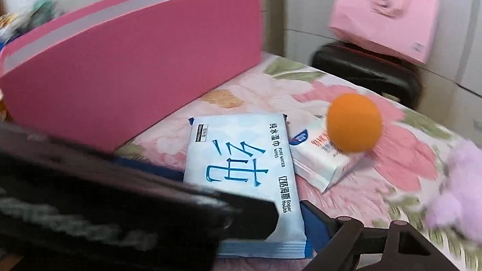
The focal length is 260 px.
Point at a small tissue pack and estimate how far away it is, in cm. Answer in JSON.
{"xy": [325, 155], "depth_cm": 16.7}
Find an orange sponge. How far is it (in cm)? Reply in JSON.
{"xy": [353, 122], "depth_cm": 15.2}
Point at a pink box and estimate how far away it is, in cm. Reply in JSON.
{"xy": [134, 55], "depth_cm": 18.3}
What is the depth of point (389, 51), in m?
0.59
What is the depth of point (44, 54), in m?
0.13
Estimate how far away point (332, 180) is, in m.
0.17
